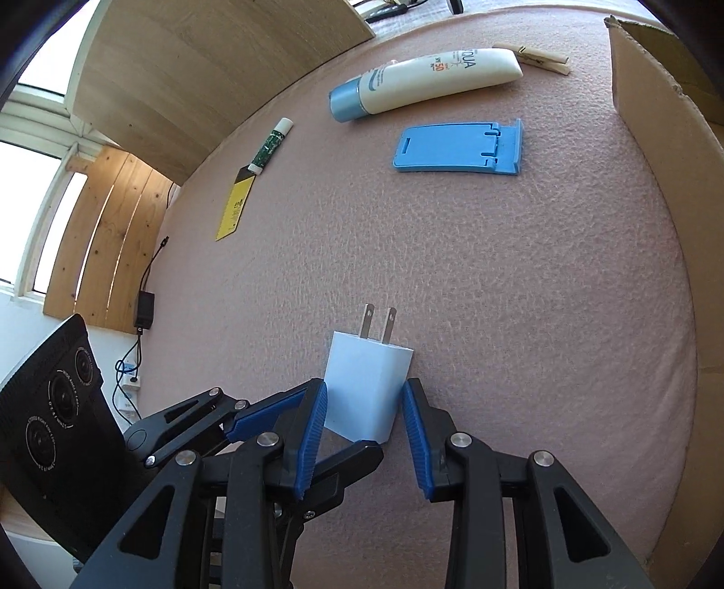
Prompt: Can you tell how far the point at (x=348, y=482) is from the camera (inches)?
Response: 4.0in

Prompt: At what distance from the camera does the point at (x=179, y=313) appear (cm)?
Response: 32.5cm

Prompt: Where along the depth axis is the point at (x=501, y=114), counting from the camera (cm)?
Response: 12.1cm

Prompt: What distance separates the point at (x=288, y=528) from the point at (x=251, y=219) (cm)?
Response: 25.7cm

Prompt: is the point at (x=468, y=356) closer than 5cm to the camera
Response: no

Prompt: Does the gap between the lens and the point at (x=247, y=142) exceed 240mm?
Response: yes

